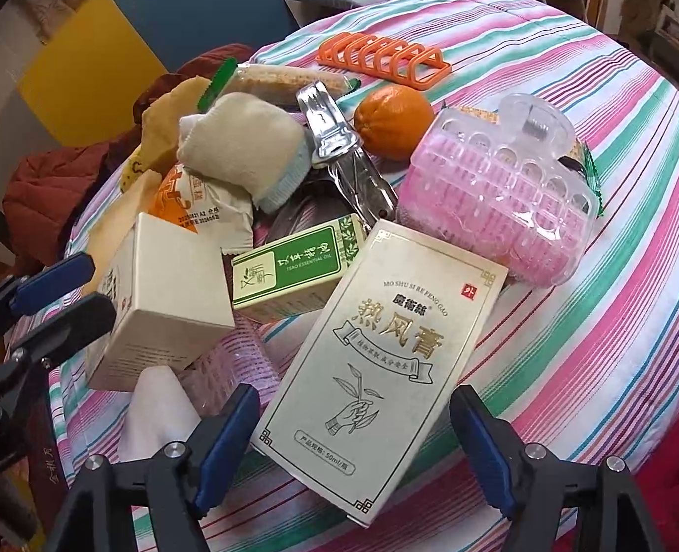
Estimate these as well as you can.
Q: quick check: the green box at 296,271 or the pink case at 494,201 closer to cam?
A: pink case
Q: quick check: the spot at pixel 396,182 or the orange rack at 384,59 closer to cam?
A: spot at pixel 396,182
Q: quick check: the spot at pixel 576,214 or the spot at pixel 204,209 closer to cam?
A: spot at pixel 576,214
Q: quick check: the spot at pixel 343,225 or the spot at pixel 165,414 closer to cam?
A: spot at pixel 165,414
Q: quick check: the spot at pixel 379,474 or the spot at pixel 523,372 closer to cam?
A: spot at pixel 379,474
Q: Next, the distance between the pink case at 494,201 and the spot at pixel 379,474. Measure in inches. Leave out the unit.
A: 4.1
